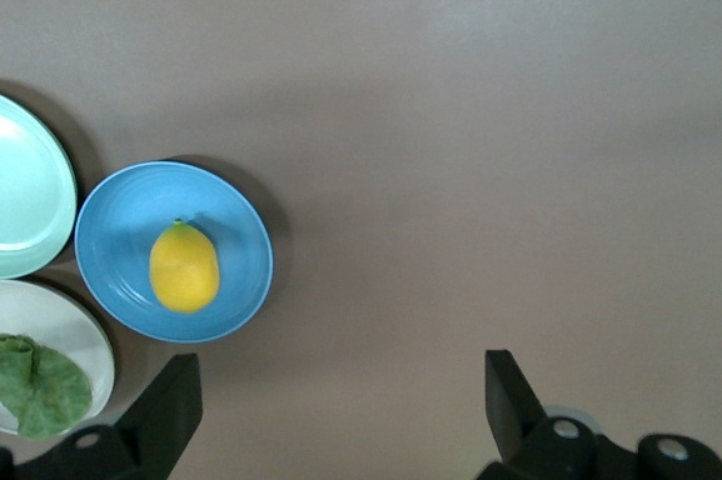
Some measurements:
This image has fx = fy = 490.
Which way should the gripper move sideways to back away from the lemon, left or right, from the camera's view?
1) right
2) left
1
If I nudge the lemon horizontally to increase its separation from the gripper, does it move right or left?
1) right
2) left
2
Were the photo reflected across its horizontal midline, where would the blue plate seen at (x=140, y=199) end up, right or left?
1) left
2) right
1
